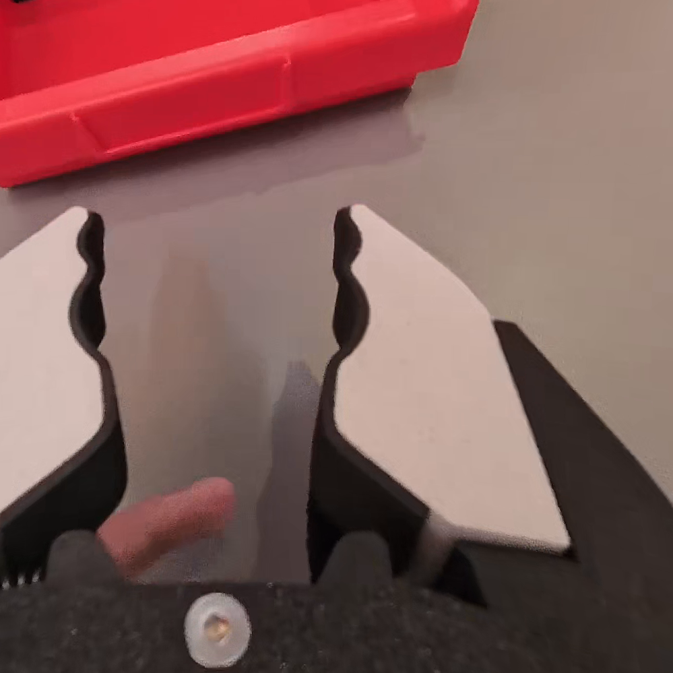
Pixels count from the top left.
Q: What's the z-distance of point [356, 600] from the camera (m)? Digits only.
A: 0.057
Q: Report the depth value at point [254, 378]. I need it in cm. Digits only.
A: 18.5
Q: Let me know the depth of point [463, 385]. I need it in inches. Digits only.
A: 3.4
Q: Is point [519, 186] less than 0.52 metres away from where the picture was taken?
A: Yes
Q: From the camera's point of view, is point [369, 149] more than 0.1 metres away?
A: Yes
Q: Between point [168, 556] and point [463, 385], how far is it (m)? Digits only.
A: 0.120
